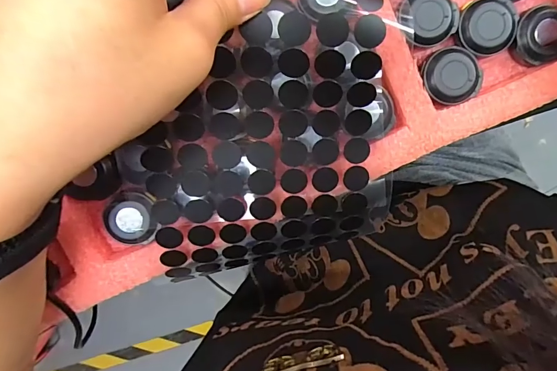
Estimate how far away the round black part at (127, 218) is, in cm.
20.1
